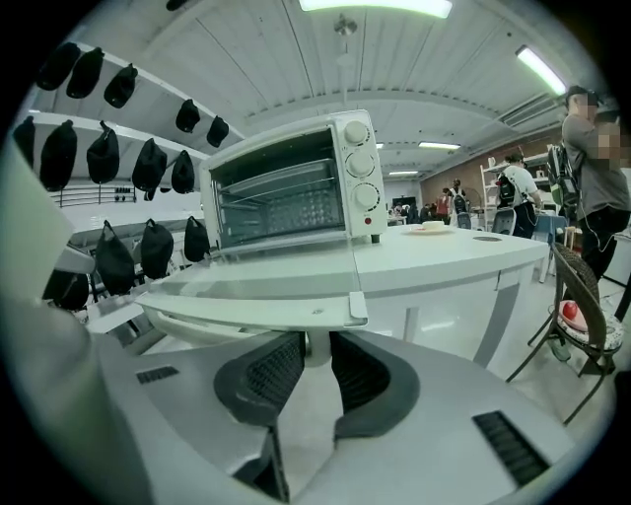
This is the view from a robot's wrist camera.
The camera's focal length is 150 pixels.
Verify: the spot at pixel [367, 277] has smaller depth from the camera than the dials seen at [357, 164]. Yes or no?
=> yes
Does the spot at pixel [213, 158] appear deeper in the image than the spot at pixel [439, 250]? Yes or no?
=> yes
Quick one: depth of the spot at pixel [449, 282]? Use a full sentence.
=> From where the picture was taken, the spot at pixel [449, 282] is about 136 millimetres away.
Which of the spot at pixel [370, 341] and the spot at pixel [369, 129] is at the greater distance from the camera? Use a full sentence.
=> In this photo, of the spot at pixel [370, 341] and the spot at pixel [369, 129], the more distant one is the spot at pixel [369, 129].
